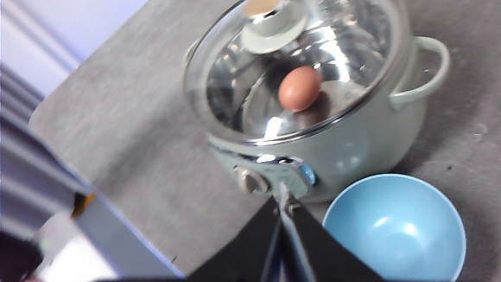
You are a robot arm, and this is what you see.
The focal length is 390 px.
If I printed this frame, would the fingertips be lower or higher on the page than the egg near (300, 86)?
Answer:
lower
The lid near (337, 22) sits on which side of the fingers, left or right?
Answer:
right
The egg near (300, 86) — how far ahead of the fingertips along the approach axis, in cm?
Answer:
30.5
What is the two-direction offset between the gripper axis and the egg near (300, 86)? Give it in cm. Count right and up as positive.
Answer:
(2.0, -4.0)
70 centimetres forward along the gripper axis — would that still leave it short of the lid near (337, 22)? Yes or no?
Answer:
no
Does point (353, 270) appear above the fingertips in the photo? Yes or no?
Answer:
no
